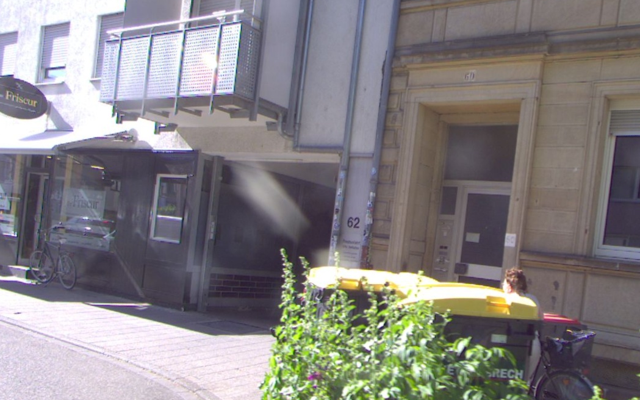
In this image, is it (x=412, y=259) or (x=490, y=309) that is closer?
(x=490, y=309)

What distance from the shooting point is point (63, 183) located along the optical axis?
1410cm

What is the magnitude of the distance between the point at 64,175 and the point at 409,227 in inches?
364

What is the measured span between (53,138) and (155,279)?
11.9 feet

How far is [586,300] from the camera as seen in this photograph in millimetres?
6572

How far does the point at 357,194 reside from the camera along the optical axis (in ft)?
29.3

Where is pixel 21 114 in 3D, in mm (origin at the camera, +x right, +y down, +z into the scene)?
(-6313, -1689, 14216)

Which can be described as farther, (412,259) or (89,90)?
(89,90)

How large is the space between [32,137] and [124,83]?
4.30m

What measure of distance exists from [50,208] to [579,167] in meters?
11.5

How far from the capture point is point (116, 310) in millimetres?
10752

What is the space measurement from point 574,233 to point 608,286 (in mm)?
723

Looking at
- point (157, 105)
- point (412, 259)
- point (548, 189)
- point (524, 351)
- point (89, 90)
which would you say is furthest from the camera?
point (89, 90)

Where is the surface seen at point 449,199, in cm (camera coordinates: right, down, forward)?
(191, -2, 871)

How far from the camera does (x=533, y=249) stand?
7070 mm

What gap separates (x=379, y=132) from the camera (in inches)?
339

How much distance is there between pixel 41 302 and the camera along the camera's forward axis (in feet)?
36.3

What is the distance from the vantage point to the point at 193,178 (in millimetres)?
11305

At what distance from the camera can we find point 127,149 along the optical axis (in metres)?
12.7

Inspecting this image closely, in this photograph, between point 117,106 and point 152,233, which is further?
point 152,233

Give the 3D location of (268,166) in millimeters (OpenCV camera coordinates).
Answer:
(-974, -626, 12380)

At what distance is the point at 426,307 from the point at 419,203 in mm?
5018

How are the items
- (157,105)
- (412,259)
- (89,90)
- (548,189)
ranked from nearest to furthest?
1. (548,189)
2. (412,259)
3. (157,105)
4. (89,90)
